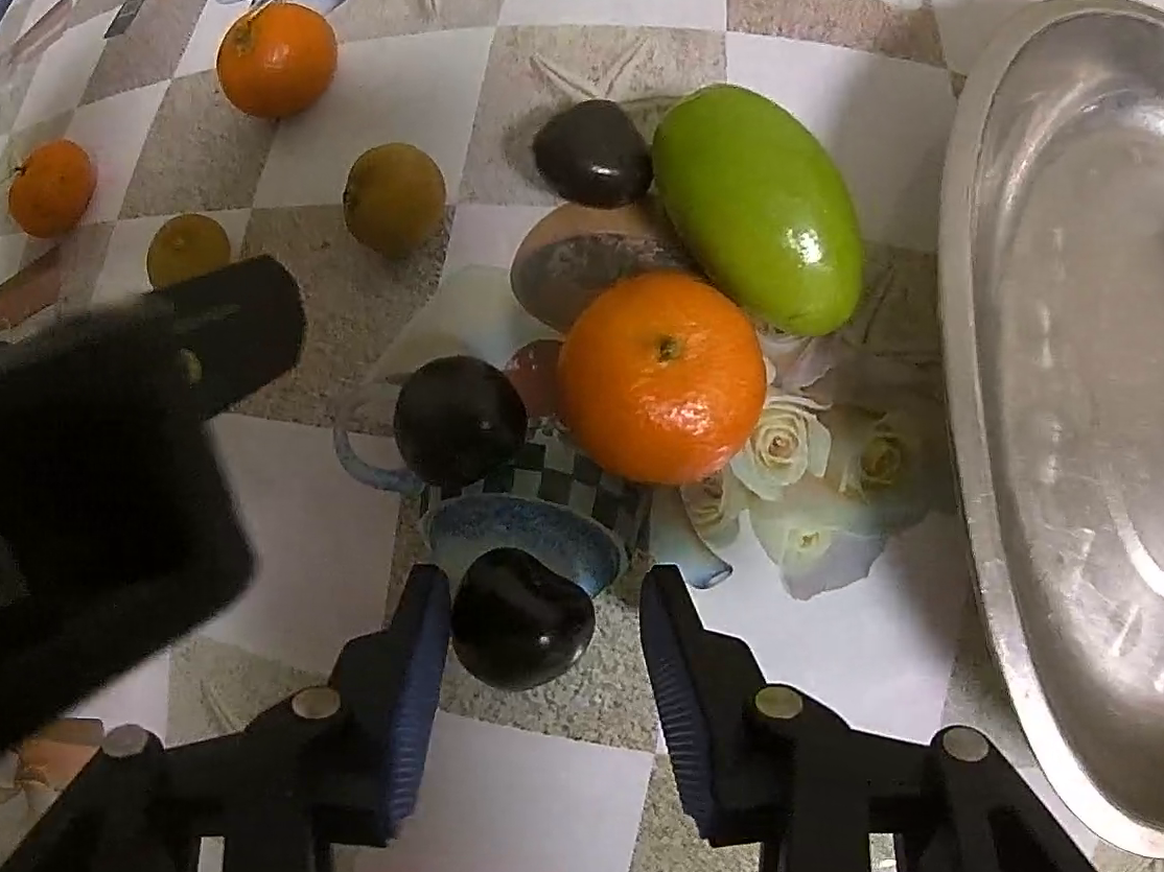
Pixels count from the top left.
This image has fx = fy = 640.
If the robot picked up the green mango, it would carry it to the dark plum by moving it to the left in the frame.
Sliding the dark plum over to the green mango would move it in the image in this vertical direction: up.
